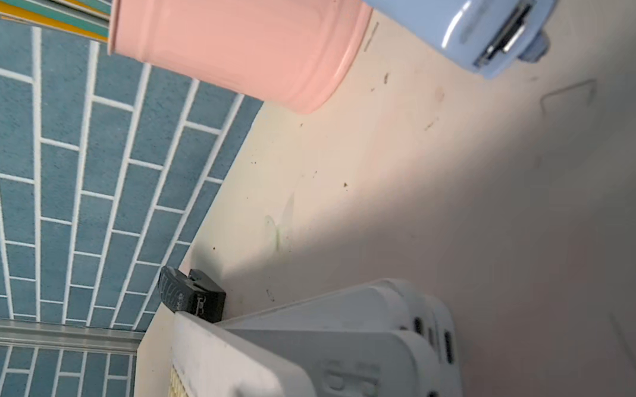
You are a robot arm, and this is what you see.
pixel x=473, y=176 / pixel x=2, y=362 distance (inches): 29
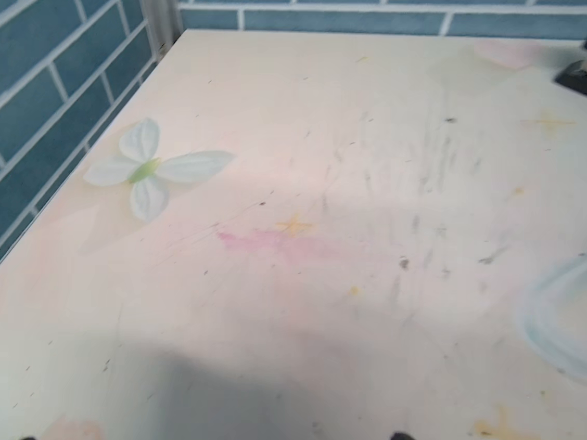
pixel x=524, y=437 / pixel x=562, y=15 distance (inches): 13
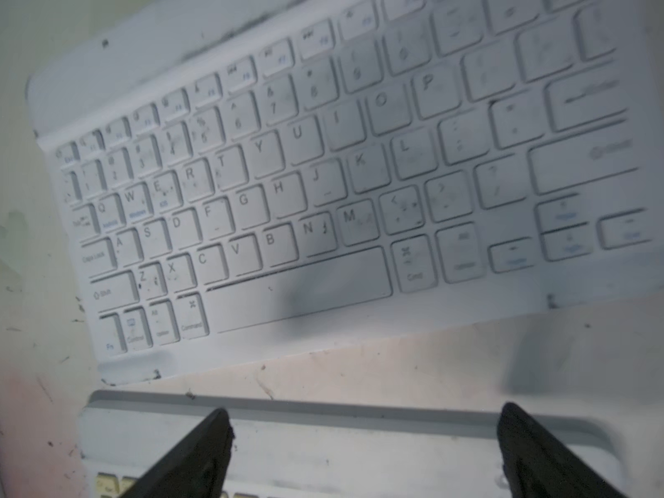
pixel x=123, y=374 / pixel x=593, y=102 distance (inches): 9
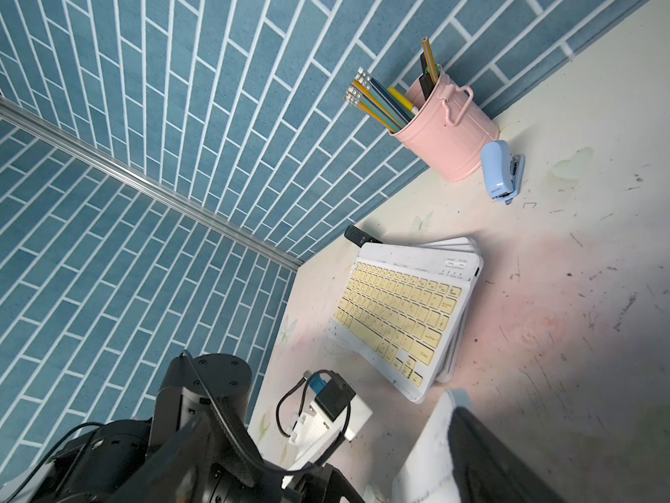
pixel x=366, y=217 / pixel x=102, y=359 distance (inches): 26
